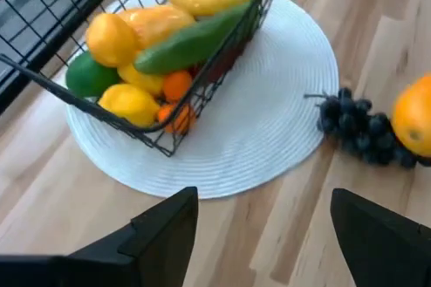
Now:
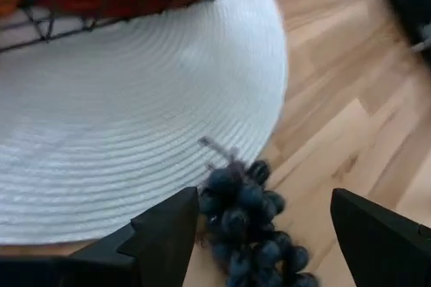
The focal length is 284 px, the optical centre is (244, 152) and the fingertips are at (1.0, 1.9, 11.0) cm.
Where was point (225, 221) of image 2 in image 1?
[342, 123]
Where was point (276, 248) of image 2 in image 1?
[377, 120]
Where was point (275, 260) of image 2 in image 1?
[381, 127]
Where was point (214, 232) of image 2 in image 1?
[340, 137]
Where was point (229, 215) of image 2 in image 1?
[342, 119]
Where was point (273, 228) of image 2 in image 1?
[370, 115]
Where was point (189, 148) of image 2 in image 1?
[301, 104]
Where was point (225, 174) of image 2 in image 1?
[327, 104]
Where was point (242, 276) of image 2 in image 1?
[369, 147]
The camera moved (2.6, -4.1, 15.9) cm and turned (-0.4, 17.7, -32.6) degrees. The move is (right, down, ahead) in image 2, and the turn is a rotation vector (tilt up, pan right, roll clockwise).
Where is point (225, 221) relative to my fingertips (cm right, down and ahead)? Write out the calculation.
Match in image 1: (342, 123)
Lens distortion: small
Corrected for the turn = (342, 123) rotated by (0.4, -17.7, 32.6) degrees = (256, 153)
Disparity in y = 153 − 221 = -68 px
Pixels from centre = 153 − 152 = 1 px
Depth = (focal length × move down − pixels from centre × move ahead) ÷ disparity = (284 × (-4.1) − 1 × 15.9) ÷ (-68) = (-1164.4 − 15.9) ÷ (-68) = -1180.3 ÷ (-68) = 17.4 cm
Right of the camera = (x − centre x) × depth ÷ focal length = (225 − 244) × 17.4 ÷ 284 = -1.2 cm
Down from the camera = (y − centre y) × depth ÷ focal length = (221 − 152) × 17.4 ÷ 284 = 4.2 cm
From the fingertips = (right, down, depth) − fingertips = (-1.2, 4.2, 17.4) − (1.0, 1.9, 11.0) = (-2.2, 2.3, 6.4) cm
Would the fingertips close on that exact spot? no
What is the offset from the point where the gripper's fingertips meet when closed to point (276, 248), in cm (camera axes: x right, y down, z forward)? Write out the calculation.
Match in image 1: (377, 120)
Lens distortion: small
Corrected for the turn = (377, 120) rotated by (0.4, -17.7, 32.6) degrees = (282, 168)
Disparity in y = 168 − 248 = -80 px
Pixels from centre = 168 − 152 = 16 px
Depth = (focal length × move down − pixels from centre × move ahead) ÷ disparity = (284 × (-4.1) − 16 × 15.9) ÷ (-80) = (-1164.4 − 254.4) ÷ (-80) = -1418.8 ÷ (-80) = 17.7 cm
Right of the camera = (x − centre x) × depth ÷ focal length = (276 − 244) × 17.7 ÷ 284 = 2.0 cm
Down from the camera = (y − centre y) × depth ÷ focal length = (248 − 152) × 17.7 ÷ 284 = 6.0 cm
From the fingertips = (right, down, depth) − fingertips = (2.0, 6.0, 17.7) − (1.0, 1.9, 11.0) = (1.0, 4.1, 6.7) cm
Would the fingertips close on that exact spot? no
